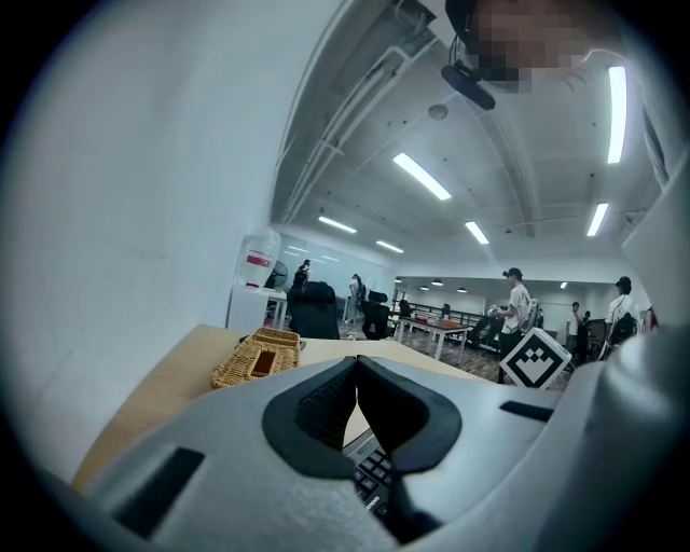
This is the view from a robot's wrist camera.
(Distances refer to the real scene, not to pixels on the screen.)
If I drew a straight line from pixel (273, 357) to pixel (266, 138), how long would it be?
1111 mm
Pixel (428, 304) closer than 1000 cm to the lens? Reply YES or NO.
YES
